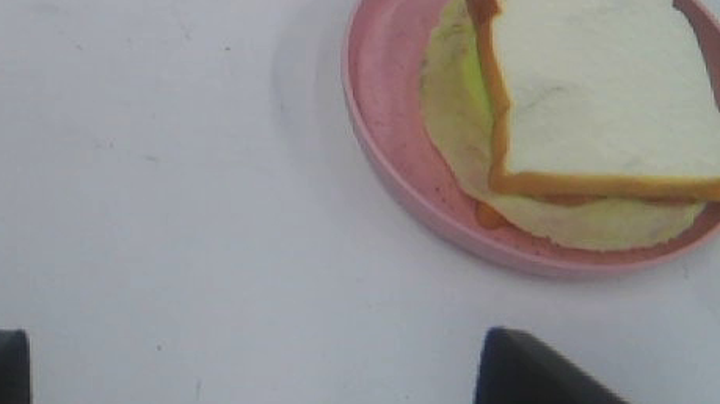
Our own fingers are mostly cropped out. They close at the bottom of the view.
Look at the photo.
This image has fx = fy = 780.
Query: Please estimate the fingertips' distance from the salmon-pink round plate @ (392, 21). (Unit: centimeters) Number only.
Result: 34.4
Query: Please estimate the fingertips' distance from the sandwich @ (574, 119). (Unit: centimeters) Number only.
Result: 28.5
